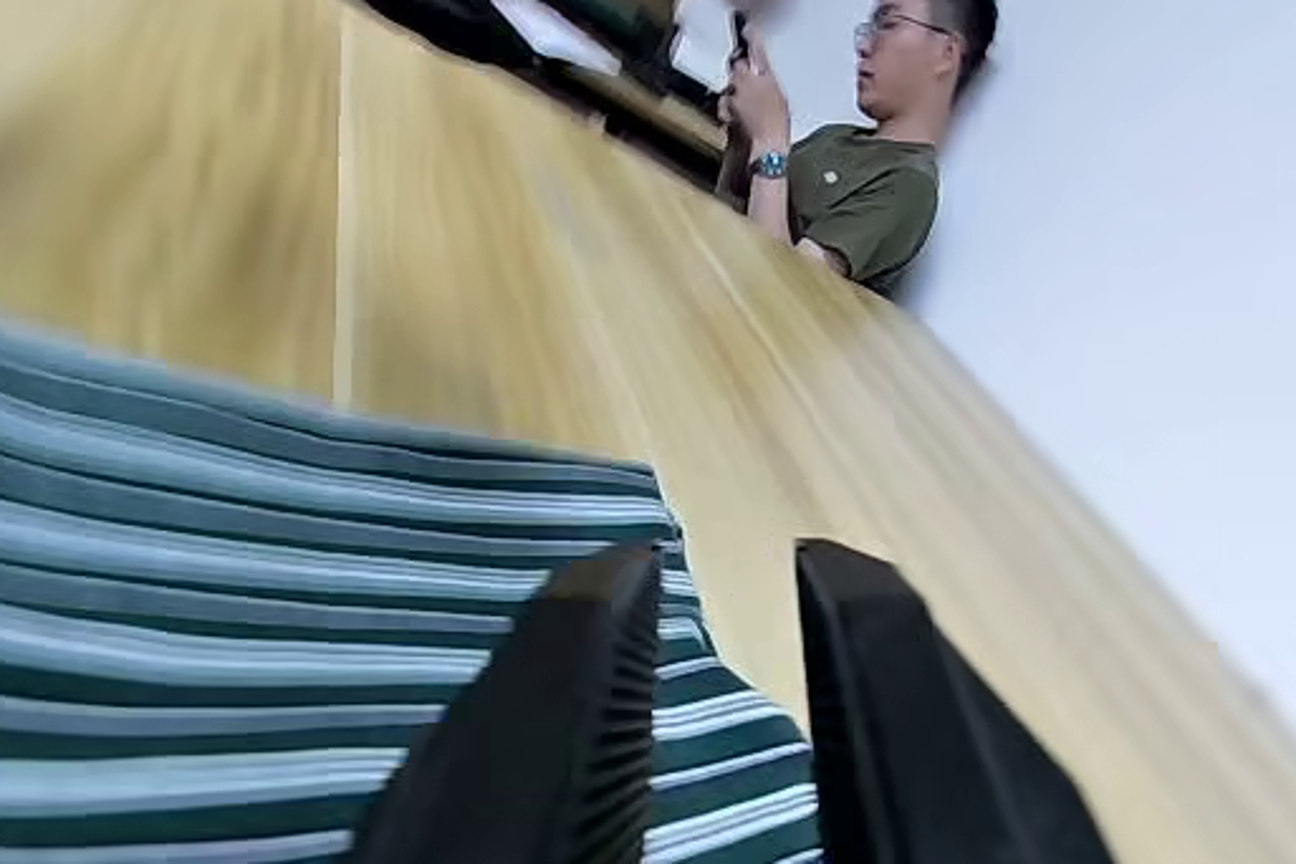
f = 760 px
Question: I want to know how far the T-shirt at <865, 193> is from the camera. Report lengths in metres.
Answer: Approximately 1.141 metres

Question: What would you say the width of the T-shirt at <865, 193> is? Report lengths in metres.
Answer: Approximately 0.224 metres

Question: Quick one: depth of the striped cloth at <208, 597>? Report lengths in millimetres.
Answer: Approximately 215 millimetres

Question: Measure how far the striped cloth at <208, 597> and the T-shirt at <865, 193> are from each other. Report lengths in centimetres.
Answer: Approximately 109.4 centimetres

